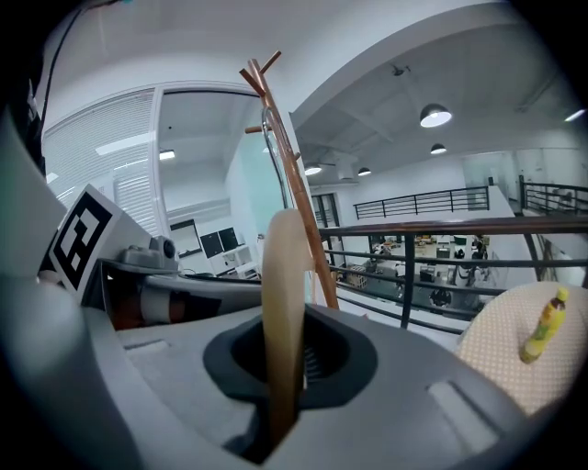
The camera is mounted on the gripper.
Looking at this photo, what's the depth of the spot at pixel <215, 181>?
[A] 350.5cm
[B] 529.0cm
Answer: [A] 350.5cm
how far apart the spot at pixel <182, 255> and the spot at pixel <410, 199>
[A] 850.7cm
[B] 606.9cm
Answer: [A] 850.7cm
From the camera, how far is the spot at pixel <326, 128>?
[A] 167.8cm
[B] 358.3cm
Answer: [B] 358.3cm
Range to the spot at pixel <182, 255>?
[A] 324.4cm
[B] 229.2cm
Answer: [A] 324.4cm
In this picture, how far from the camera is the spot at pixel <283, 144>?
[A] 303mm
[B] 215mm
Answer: [A] 303mm
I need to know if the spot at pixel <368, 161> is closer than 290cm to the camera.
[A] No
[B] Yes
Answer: [A] No
